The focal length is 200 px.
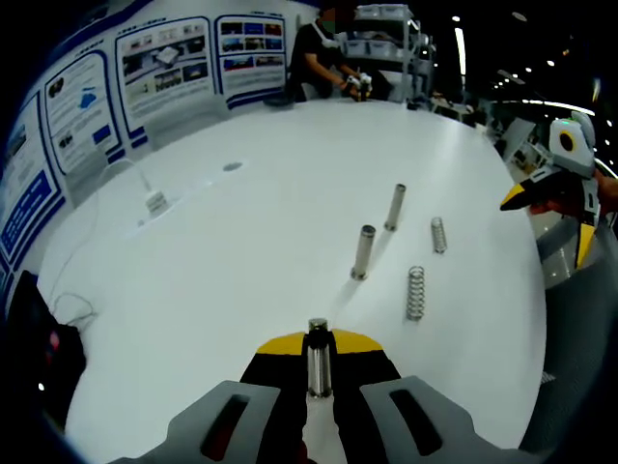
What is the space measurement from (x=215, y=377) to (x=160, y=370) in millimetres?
59

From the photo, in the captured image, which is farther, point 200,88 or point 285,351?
point 200,88

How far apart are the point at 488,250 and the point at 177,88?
2.216 meters

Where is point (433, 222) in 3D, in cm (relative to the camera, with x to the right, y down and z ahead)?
(15.1, -1.8, 22.7)

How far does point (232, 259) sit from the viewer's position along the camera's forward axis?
20.7cm

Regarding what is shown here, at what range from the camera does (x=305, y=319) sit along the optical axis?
0.524 ft

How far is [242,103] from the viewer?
181.7cm

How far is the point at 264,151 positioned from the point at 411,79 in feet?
10.309

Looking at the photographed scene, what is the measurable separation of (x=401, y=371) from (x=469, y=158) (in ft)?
2.074

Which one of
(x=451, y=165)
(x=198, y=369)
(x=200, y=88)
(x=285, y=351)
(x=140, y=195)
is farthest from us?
(x=200, y=88)

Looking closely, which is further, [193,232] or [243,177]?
[243,177]

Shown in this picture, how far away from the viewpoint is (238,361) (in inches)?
5.19

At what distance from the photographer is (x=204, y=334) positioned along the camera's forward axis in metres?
0.145

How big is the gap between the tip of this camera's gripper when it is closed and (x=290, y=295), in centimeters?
6.6

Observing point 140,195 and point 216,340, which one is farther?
point 140,195

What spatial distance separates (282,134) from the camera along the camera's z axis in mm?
523

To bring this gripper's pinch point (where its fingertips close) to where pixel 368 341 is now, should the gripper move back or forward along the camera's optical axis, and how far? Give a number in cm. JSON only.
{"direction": "back", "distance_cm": 2.8}

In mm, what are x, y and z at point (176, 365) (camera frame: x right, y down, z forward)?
(-117, 110, 120)

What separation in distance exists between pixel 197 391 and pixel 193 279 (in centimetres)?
11.5

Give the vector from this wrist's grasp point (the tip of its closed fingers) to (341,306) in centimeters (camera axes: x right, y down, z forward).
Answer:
(2.1, 0.1, 5.1)

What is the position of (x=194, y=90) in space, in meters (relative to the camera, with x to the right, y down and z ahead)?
(-1.114, -1.380, 1.312)

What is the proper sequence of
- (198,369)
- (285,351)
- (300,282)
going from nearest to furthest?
1. (285,351)
2. (198,369)
3. (300,282)

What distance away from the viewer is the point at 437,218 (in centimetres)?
22.8

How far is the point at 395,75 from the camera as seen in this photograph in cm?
165.7

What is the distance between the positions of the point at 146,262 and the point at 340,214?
26.6 cm

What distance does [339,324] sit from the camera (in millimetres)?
155

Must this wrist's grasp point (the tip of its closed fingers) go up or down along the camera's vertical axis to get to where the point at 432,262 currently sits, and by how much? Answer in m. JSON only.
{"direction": "up", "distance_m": 0.031}
